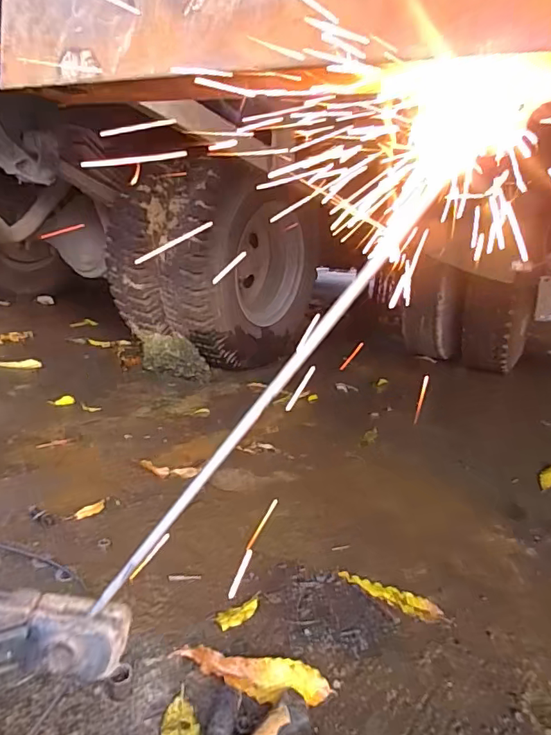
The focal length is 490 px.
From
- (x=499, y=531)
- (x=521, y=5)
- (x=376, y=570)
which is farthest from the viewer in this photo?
(x=499, y=531)

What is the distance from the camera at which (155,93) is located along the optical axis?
10.62 inches

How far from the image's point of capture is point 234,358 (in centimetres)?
163.5

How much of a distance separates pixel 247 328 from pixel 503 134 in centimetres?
144.1

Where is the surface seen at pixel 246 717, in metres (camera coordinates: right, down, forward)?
(-0.029, 0.359, 0.502)

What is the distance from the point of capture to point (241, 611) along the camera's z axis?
63.3cm

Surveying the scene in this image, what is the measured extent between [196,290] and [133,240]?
268 millimetres

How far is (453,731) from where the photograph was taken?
0.517 m

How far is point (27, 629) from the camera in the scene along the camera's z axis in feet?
0.659

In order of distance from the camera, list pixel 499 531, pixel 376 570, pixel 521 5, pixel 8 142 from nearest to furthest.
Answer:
pixel 521 5 < pixel 376 570 < pixel 499 531 < pixel 8 142

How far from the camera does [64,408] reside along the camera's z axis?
1.217m

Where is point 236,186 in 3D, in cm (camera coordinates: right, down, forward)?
(-11.3, -51.9, 140.3)

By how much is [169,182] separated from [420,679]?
1.416 m

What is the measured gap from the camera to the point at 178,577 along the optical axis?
27.03 inches

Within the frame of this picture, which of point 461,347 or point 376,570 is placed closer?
point 376,570

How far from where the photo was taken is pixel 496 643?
636 millimetres

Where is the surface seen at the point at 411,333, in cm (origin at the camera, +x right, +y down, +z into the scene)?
(58.2, -14.7, 209.4)

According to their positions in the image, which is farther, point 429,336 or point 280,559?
point 429,336

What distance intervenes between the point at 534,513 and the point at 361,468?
0.352 meters

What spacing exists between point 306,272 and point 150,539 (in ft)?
5.471

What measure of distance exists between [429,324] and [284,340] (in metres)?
0.634

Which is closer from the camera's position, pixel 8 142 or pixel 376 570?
pixel 376 570

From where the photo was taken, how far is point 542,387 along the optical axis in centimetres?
213.3
